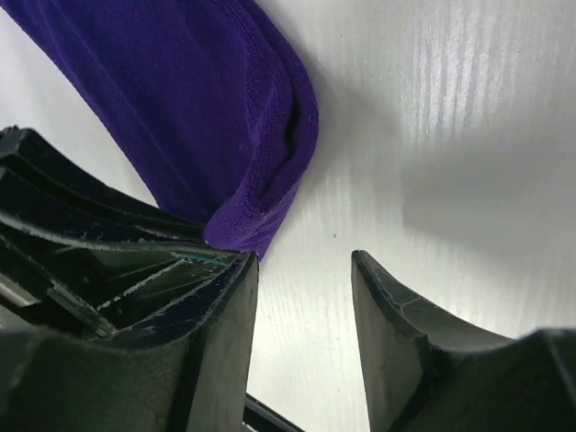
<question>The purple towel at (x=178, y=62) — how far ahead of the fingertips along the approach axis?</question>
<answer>10.6 cm</answer>
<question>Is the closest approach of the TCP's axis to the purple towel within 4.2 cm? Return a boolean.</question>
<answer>false</answer>
